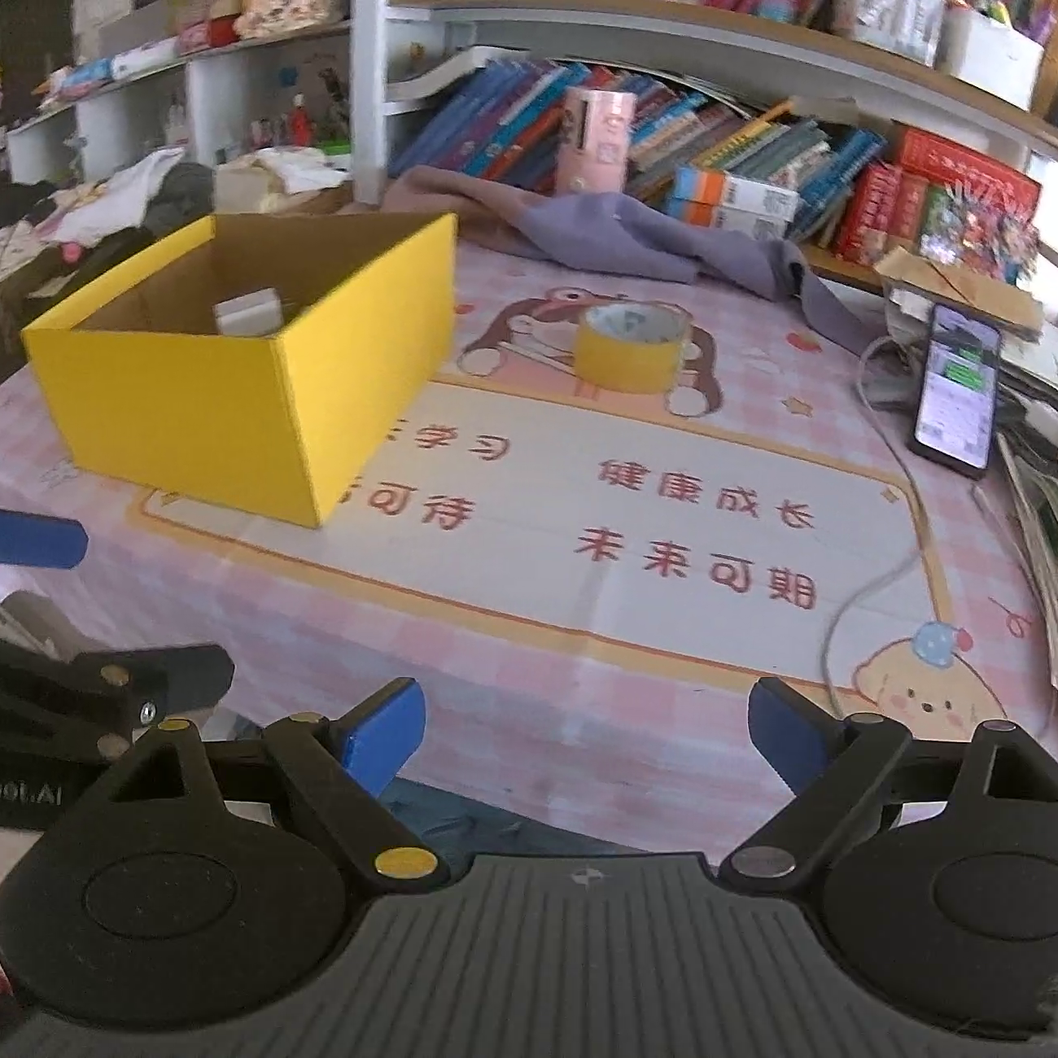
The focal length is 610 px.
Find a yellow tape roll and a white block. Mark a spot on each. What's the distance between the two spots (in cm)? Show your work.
Yellow tape roll: pixel (631, 348), depth ≈ 41.1 cm
White block: pixel (248, 312), depth ≈ 38.2 cm
Difference in the image plane ≈ 28.7 cm
Depth difference = 41.1 − 38.2 = 2.9 cm
Straight-line distance = √(difference in the image plane² + depth difference²) = √(28.7² + 2.9²) = 28.8 cm
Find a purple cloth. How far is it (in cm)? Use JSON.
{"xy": [628, 232], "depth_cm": 59.2}
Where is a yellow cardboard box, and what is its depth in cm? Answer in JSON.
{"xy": [222, 391], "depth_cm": 25.3}
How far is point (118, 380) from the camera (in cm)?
25.8
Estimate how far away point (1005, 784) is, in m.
0.07
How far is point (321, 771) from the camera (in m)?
0.07
